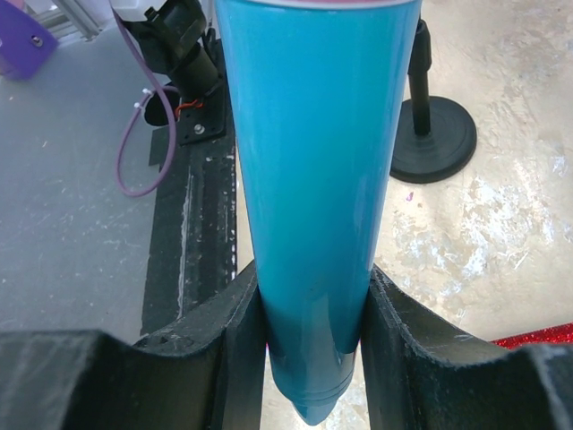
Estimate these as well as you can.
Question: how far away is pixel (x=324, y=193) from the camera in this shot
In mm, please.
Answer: 77 millimetres.

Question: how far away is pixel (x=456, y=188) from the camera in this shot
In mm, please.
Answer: 382 millimetres.

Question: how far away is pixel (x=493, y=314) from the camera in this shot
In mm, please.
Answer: 318 millimetres.

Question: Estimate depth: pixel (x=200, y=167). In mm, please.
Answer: 517 millimetres.

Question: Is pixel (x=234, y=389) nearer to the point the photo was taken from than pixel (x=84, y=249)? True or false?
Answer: True.

